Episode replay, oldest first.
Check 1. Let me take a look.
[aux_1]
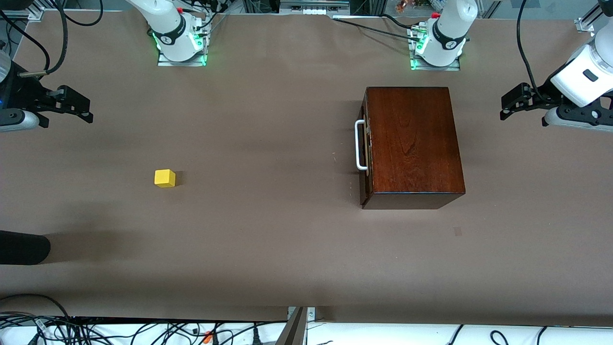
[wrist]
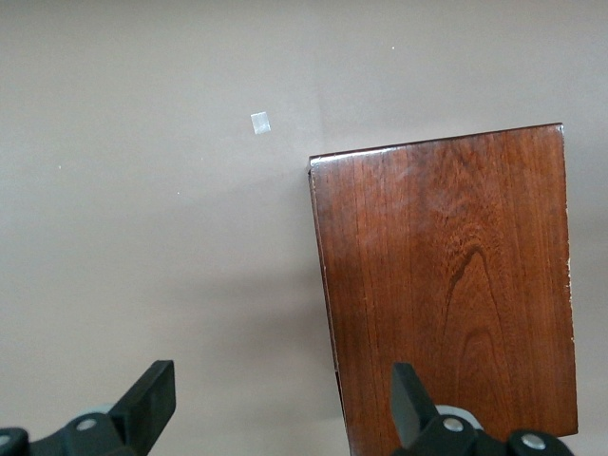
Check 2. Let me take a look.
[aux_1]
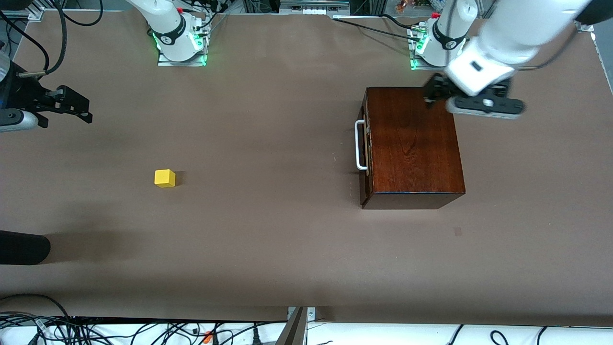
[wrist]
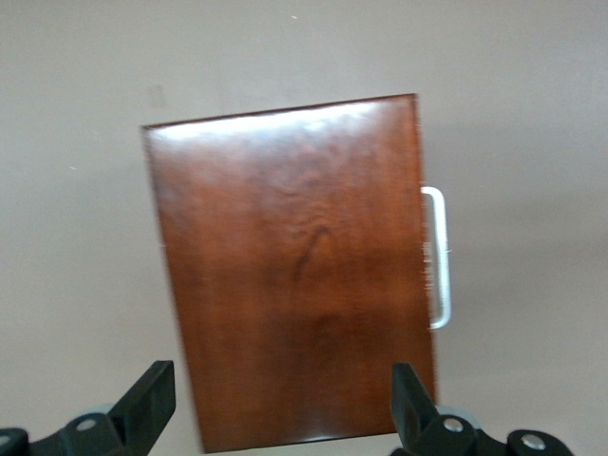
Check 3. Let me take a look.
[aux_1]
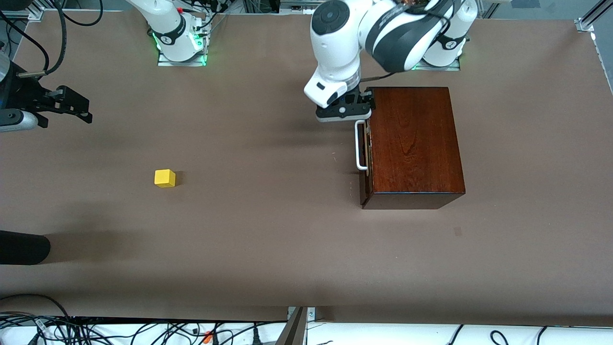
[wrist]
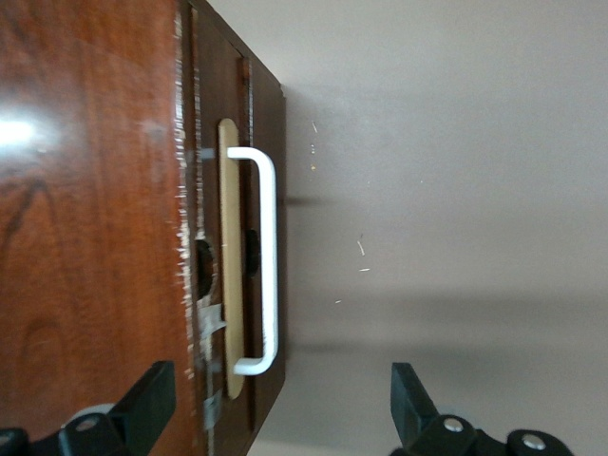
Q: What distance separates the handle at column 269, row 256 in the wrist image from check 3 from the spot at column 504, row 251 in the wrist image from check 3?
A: About 26.0 centimetres.
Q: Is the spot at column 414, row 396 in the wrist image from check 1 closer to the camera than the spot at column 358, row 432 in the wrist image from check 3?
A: Yes.
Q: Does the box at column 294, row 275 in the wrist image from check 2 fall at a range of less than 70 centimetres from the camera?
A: Yes.
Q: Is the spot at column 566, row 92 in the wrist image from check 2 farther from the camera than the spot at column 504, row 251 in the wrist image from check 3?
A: Yes.
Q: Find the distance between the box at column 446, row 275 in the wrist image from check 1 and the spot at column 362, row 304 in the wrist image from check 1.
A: About 9.2 centimetres.
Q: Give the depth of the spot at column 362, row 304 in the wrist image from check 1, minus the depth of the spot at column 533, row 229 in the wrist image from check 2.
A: -18.8 centimetres.
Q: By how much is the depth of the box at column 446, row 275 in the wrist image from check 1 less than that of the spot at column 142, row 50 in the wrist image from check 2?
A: 14.5 centimetres.
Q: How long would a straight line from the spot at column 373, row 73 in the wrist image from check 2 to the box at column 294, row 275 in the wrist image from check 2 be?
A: About 34.0 centimetres.
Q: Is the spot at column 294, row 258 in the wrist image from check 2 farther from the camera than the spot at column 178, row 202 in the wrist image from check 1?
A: No.
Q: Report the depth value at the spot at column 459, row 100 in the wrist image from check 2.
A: About 53.8 centimetres.
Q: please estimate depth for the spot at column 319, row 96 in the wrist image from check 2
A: About 53.6 centimetres.
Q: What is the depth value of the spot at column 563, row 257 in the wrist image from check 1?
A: About 38.1 centimetres.
